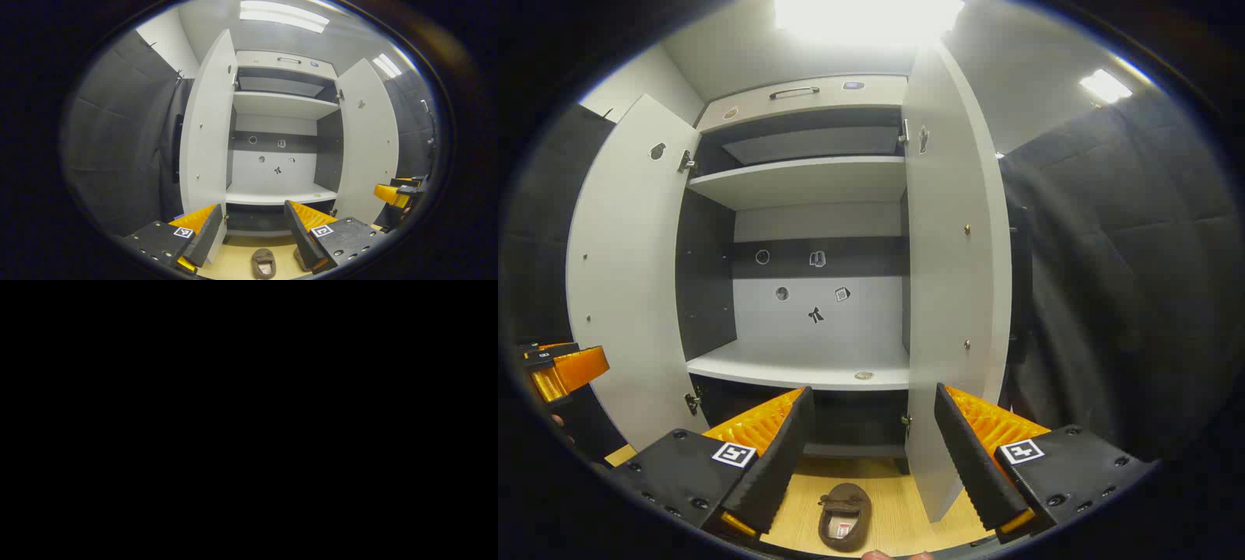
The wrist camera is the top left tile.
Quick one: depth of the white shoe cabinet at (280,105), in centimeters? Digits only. 54.1
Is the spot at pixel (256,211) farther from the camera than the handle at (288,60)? Yes
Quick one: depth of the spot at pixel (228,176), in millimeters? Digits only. 539
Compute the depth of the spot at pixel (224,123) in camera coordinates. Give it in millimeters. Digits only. 355
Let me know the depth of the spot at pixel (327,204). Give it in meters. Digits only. 0.435
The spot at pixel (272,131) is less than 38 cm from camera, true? No
